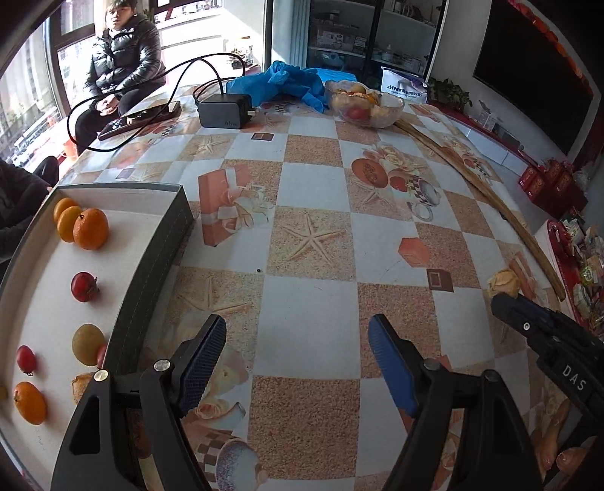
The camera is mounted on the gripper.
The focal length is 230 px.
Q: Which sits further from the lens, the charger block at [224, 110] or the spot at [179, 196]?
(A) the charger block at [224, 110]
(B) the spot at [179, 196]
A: (A)
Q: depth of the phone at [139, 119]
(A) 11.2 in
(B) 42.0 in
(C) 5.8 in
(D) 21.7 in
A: (A)
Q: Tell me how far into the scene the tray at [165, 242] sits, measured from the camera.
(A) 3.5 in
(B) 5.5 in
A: (B)
